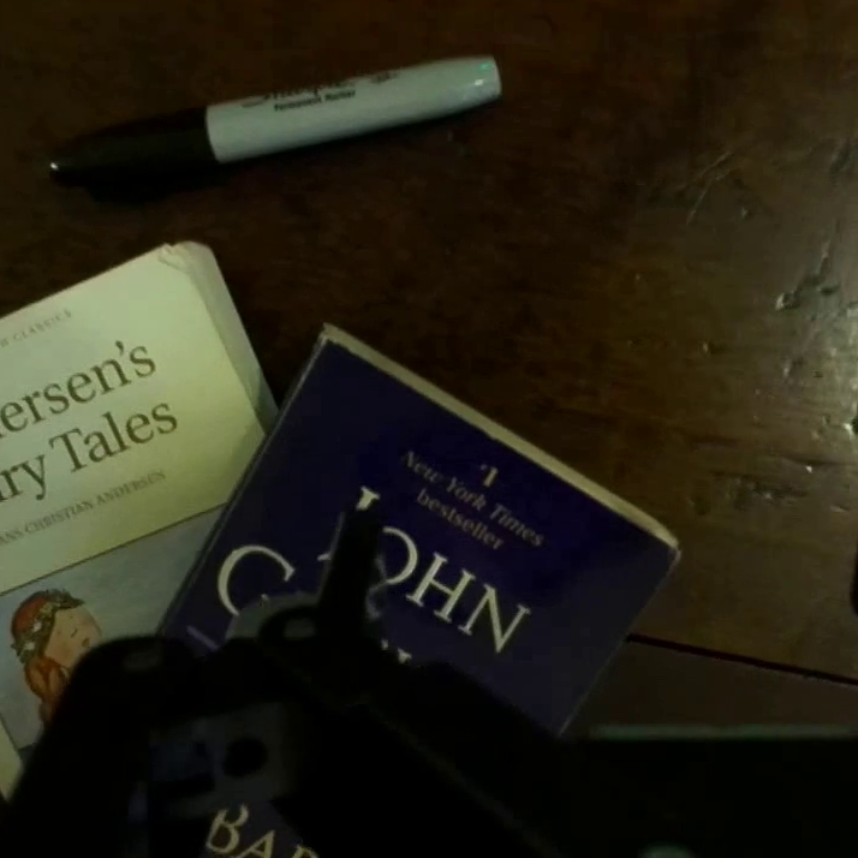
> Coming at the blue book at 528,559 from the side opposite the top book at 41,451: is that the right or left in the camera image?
right
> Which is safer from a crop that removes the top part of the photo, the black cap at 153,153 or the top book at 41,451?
the top book
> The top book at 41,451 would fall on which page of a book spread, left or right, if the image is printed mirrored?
right
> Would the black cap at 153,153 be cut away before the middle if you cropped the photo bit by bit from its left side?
yes
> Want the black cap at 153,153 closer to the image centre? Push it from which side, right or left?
left
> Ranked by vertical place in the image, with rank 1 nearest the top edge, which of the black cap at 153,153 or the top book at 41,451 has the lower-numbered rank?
the black cap
